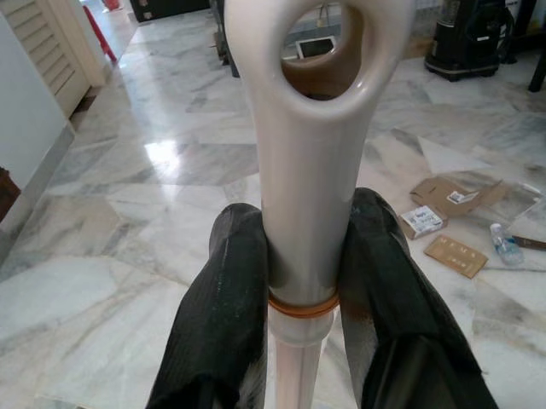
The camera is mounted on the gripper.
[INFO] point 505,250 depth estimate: 944mm.
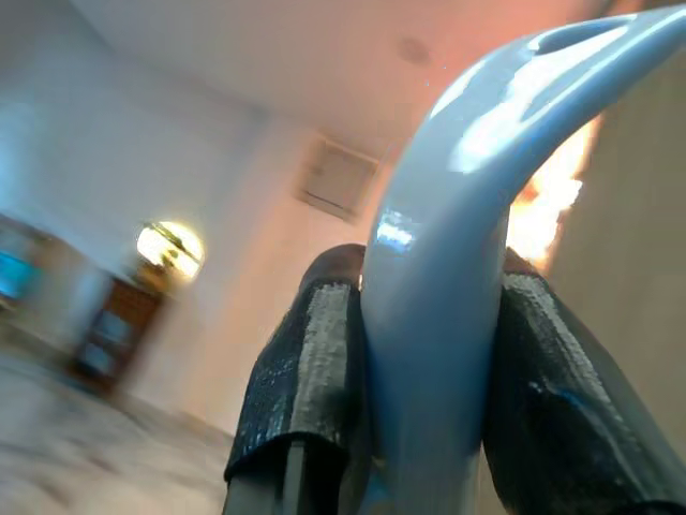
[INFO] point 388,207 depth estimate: 64mm.
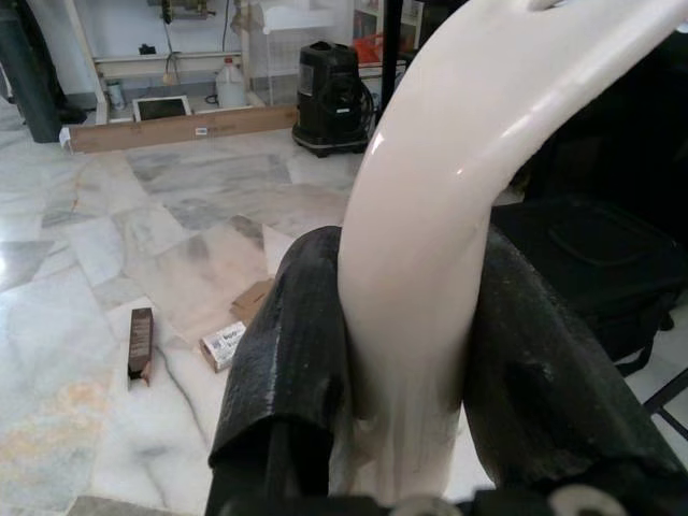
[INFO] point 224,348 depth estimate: 934mm.
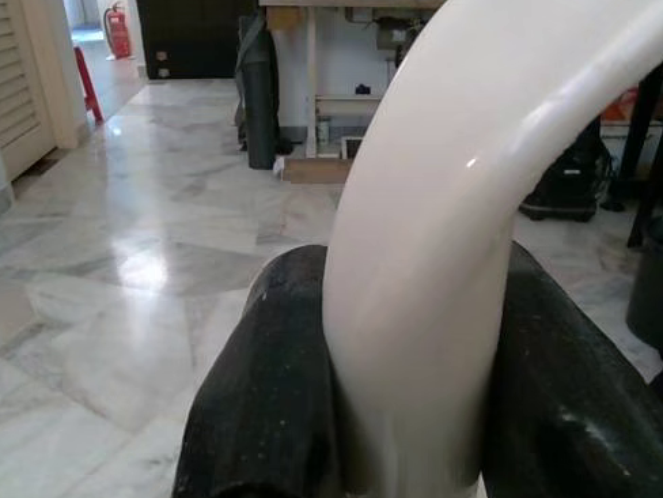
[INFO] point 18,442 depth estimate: 1063mm.
